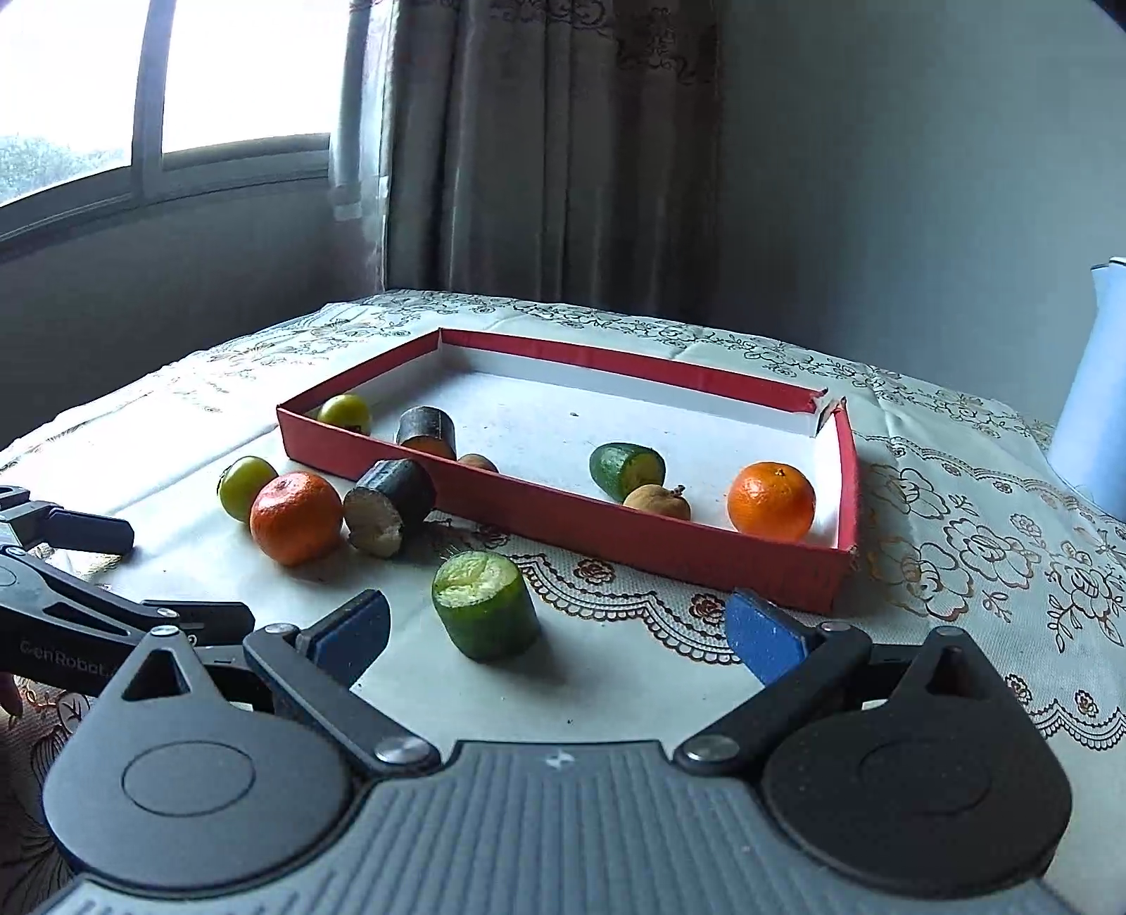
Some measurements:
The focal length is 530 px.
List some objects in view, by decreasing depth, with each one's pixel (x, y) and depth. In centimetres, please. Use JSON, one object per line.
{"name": "gray curtain", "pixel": [535, 150], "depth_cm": 84.3}
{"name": "red and white box", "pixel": [538, 409], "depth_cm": 37.0}
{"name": "small green fruit", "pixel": [349, 412], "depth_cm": 29.3}
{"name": "dark sugarcane piece", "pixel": [427, 429], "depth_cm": 26.4}
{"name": "green cucumber piece", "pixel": [618, 469], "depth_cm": 26.0}
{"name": "small green fruit", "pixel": [238, 486], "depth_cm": 23.1}
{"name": "orange fruit", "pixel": [772, 500], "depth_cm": 22.8}
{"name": "dark sugarcane piece", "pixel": [393, 500], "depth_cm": 22.2}
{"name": "orange fruit", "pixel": [296, 519], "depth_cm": 20.7}
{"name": "green cucumber piece", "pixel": [483, 601], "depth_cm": 16.9}

